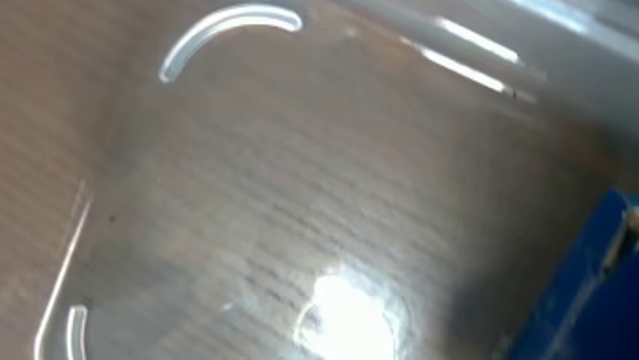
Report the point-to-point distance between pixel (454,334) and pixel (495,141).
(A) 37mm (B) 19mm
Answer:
(A)
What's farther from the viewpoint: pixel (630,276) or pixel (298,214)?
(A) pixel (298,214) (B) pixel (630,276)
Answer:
(A)
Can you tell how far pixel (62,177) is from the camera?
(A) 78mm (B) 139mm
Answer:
(B)
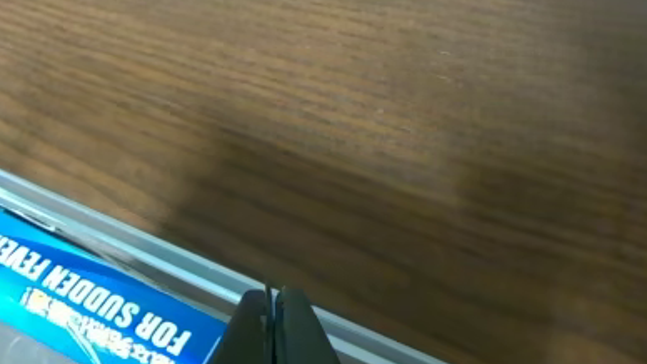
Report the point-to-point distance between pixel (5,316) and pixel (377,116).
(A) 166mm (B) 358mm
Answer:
(A)
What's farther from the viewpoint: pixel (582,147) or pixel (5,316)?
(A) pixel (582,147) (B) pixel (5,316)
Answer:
(A)
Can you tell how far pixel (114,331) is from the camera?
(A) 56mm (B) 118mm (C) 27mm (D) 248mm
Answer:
(B)
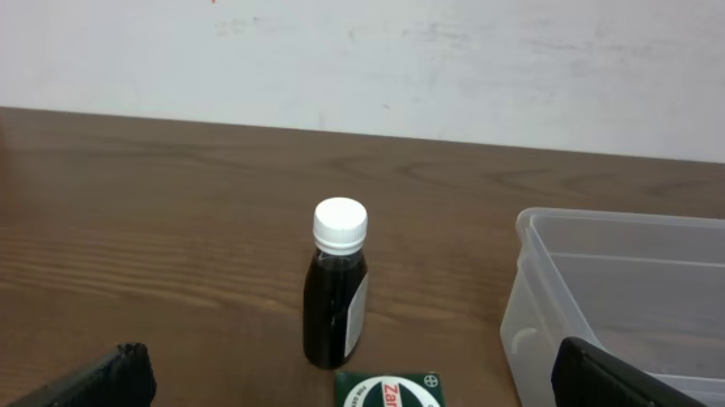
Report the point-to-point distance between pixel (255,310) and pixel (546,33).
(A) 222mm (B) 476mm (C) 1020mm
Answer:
(B)
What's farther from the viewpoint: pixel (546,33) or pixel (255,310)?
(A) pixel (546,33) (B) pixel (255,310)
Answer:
(A)
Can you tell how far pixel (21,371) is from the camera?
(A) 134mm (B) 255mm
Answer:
(B)
